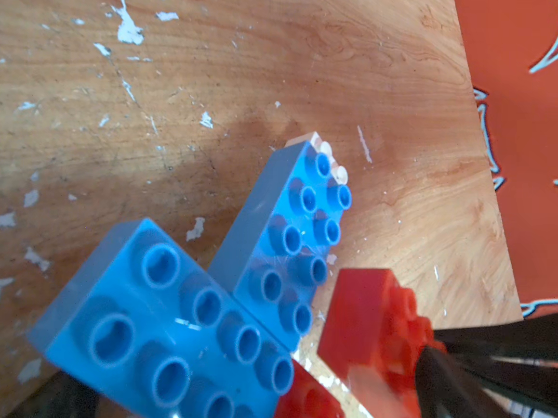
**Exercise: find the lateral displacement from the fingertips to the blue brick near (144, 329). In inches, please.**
0.9 inches to the left

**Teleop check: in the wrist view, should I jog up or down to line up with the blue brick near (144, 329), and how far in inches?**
1.2 inches up

